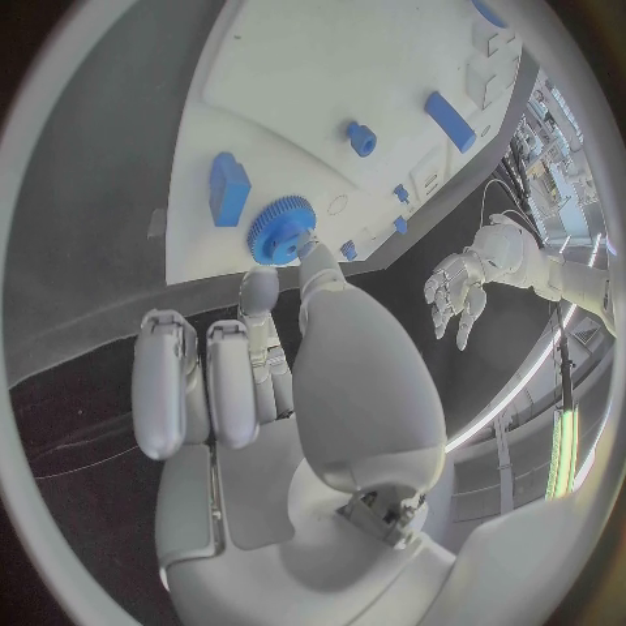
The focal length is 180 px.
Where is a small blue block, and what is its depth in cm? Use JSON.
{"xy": [228, 187], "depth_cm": 6.3}
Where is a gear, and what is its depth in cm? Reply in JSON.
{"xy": [279, 228], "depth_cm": 12.6}
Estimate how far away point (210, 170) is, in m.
0.07
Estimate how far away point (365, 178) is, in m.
0.13
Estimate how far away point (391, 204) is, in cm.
22.5
